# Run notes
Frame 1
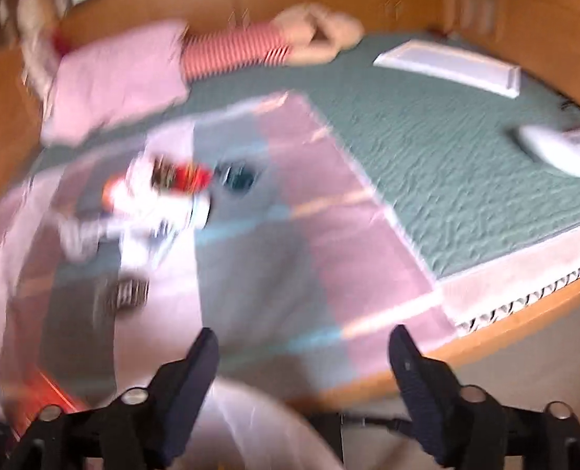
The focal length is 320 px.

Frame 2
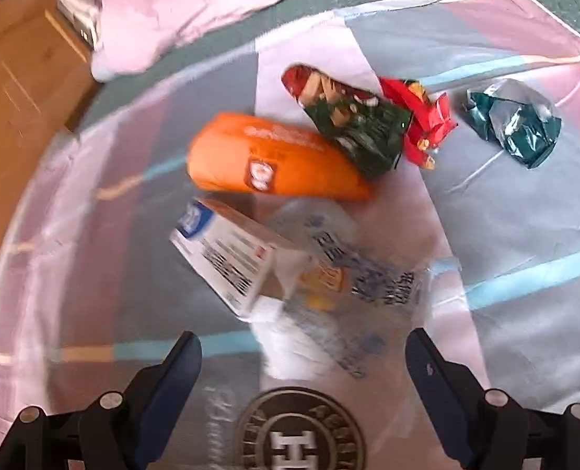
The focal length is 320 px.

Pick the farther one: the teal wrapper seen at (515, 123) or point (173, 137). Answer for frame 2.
Point (173, 137).

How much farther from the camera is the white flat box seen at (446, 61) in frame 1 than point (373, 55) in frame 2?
672 mm.

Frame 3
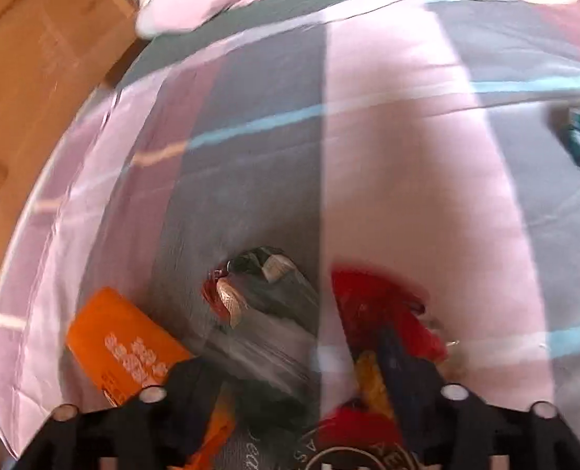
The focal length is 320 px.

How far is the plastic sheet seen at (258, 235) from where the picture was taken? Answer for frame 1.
464 mm.

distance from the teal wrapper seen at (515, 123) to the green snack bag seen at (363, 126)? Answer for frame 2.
106 mm.

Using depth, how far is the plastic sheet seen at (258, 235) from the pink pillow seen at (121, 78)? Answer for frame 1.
848 mm.

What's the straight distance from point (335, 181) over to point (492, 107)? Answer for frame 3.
141 mm.

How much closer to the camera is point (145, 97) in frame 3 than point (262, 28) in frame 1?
580 mm.

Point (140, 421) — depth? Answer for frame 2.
64 mm.

